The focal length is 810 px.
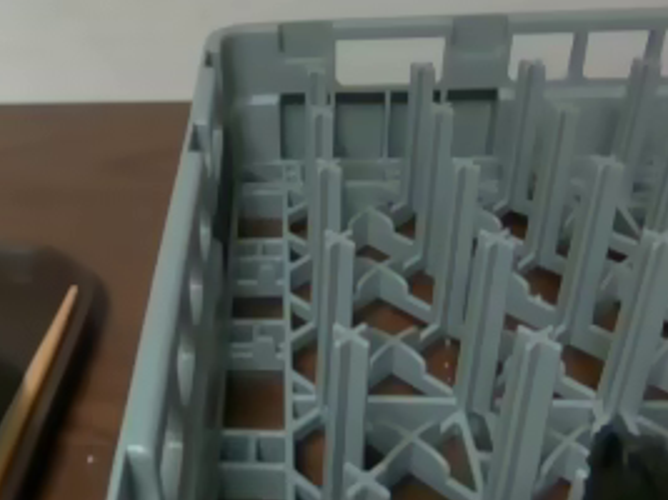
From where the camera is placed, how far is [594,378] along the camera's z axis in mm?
365

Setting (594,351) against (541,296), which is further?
(541,296)

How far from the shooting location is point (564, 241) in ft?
1.453

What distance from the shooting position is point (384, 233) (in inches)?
17.07

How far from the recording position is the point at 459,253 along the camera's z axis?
363 mm

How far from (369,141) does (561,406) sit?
0.204 meters

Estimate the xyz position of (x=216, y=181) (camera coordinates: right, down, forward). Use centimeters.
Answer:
(-5.3, -3.1, 36.0)

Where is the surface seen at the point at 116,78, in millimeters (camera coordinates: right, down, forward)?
(-165, -131, 595)

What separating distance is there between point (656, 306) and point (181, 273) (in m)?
0.162

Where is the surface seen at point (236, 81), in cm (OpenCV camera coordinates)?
(-5.6, -9.5, 45.4)

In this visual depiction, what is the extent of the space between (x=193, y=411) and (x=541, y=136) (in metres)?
0.284

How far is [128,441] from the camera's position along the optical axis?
0.623 feet

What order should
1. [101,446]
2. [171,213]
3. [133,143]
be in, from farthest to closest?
[133,143] > [101,446] > [171,213]

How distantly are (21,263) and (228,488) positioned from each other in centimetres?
19.0

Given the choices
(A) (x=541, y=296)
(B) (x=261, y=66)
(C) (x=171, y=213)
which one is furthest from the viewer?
(B) (x=261, y=66)

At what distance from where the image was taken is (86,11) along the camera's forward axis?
0.565 meters

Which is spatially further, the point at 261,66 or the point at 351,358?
the point at 261,66

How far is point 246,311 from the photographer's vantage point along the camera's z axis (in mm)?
384

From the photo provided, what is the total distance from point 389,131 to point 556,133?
9.2 centimetres

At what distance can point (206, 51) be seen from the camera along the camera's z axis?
420 millimetres

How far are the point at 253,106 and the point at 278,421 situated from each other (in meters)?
0.207

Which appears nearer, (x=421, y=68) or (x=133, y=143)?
(x=421, y=68)

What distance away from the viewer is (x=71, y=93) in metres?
0.600
